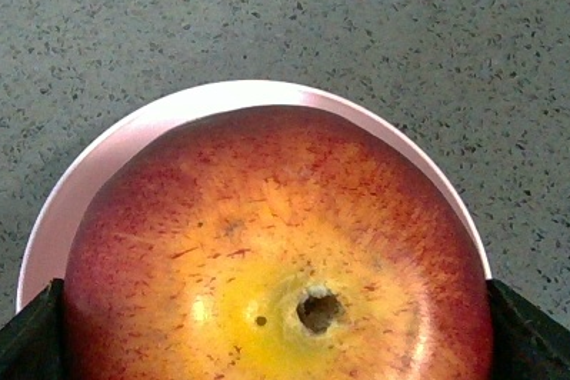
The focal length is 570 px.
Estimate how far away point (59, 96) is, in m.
0.218
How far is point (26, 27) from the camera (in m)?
0.233
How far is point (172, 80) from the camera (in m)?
0.218
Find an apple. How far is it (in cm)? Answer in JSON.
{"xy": [279, 330], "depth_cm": 7.6}
